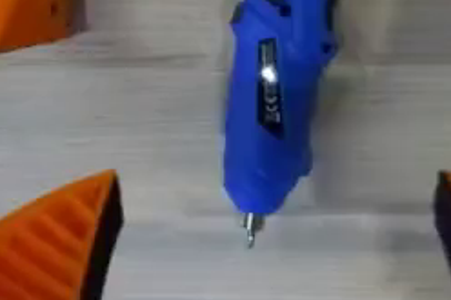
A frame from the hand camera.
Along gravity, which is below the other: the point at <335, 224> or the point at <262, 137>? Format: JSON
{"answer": "point at <335, 224>"}
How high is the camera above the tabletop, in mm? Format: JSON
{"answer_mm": 377}
